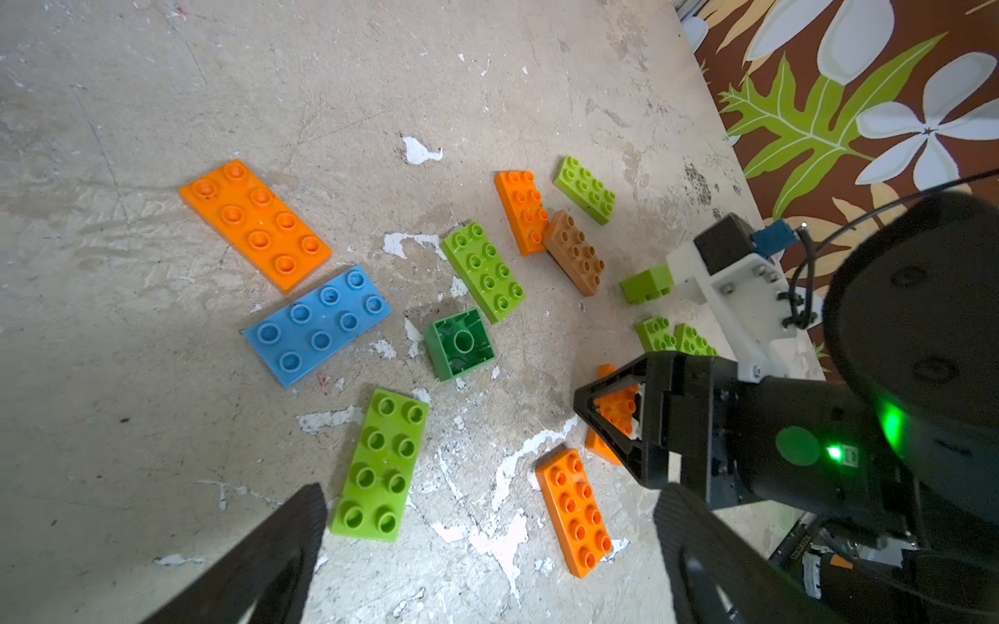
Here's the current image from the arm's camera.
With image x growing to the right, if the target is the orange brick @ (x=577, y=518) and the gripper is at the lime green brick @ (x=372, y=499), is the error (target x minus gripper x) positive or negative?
Positive
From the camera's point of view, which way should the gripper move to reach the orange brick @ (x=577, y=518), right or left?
Right
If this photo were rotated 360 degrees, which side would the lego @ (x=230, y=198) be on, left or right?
Left
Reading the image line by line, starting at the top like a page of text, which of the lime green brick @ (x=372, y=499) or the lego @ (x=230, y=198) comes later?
The lime green brick
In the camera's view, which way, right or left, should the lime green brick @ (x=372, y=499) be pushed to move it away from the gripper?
Left
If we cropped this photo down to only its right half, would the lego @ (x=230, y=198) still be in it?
No
